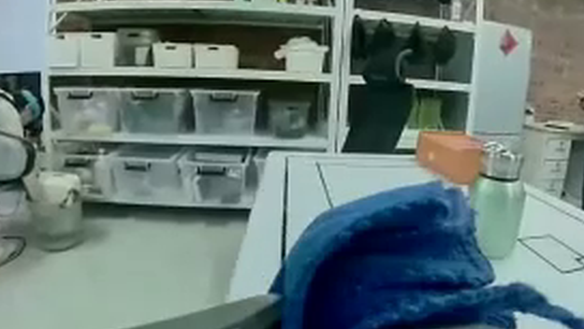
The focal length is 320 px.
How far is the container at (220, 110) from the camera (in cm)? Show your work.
Actual size ≈ 39.3 cm
Edges: (196, 112), (256, 112)
Size in the image = 256 - 196 = 60 px
Depth = focal length · actual size / size in the image = 320 · 39.3 / 60 = 209.6 cm
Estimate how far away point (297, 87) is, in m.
2.570
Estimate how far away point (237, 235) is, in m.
2.023
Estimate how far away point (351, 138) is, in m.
1.615
